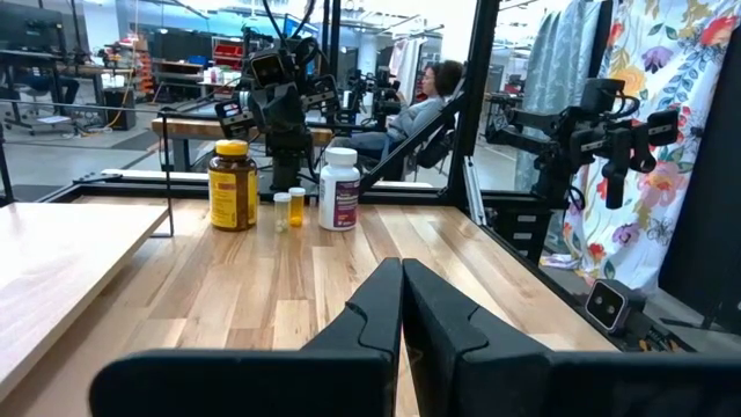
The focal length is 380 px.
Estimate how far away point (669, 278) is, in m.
1.762
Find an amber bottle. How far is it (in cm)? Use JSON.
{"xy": [232, 184], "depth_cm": 56.2}
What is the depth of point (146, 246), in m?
0.511
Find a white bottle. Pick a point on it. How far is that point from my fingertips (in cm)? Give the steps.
Where the fingertips would meet: pixel (407, 277), depth ≈ 11.0 cm
White bottle: pixel (339, 189), depth ≈ 58.9 cm
Ahead = object depth − fingertip depth = 58.9 − 11.0 = 47.9 cm
Right of the fingertips ≈ -6.2 cm
Down from the fingertips ≈ -5.4 cm
Straight-line distance = √(ahead² + right² + down²) = √(47.9² + (-6.2)² + (-5.4)²) = 48.6 cm
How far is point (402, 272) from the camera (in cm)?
9.4
